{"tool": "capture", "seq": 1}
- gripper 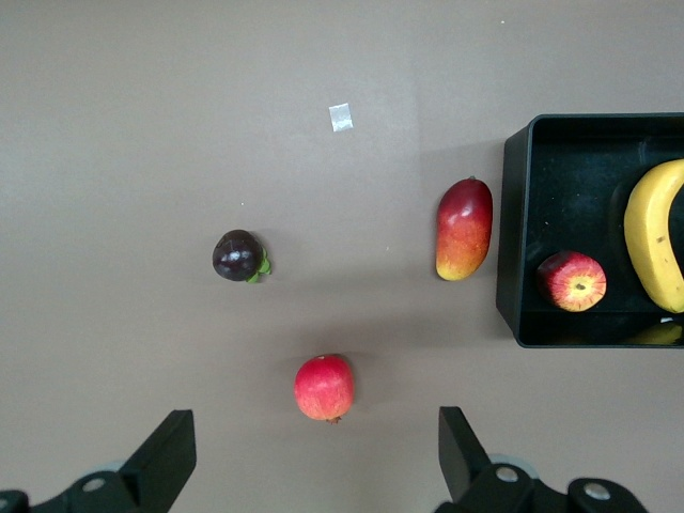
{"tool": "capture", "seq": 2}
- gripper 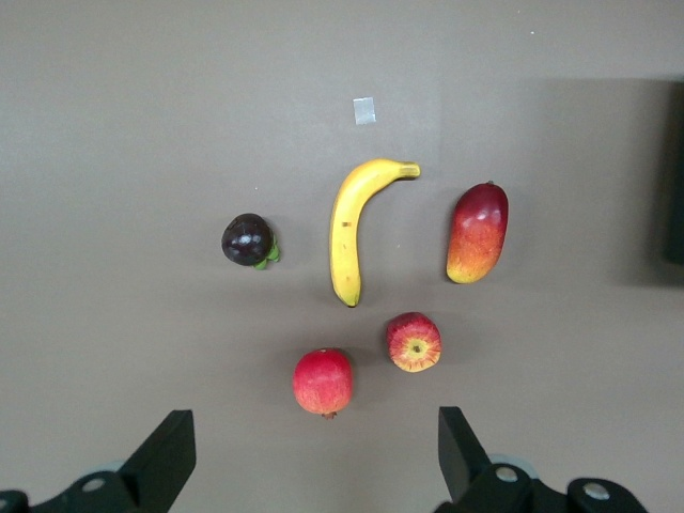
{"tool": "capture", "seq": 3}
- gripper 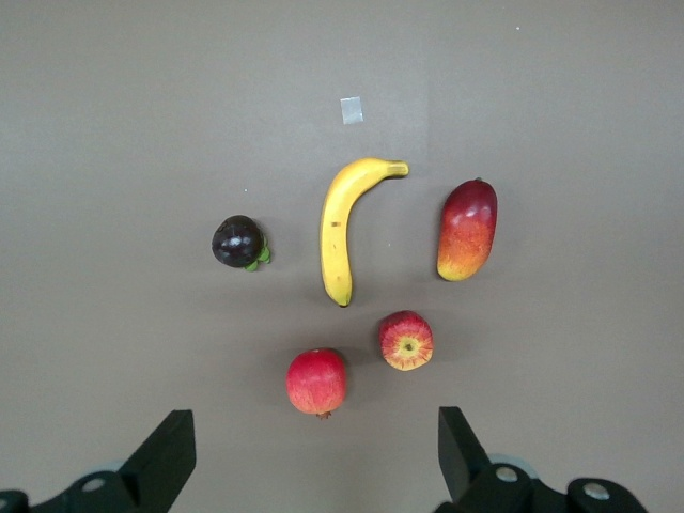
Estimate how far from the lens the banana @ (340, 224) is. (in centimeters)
48.7

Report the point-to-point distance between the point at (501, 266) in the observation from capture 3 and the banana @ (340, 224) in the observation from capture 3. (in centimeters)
21.5

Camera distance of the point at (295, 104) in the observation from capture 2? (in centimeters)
49.9

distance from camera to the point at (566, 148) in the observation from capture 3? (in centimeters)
49.9

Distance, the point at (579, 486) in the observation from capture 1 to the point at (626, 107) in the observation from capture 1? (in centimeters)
53.2

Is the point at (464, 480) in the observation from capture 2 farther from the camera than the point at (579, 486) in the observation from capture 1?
yes

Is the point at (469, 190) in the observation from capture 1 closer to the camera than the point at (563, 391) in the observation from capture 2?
yes

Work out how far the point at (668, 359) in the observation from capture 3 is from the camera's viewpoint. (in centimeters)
54.2

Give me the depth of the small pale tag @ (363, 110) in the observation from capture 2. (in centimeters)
49.9

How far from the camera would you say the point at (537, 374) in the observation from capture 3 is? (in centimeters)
55.1

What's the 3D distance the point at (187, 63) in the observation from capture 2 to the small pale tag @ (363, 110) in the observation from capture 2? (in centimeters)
21.9

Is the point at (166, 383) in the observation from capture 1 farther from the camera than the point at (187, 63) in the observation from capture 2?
yes

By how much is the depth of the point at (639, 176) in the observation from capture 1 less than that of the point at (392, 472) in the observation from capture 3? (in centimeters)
8.3

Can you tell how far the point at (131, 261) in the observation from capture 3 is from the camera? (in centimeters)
53.8

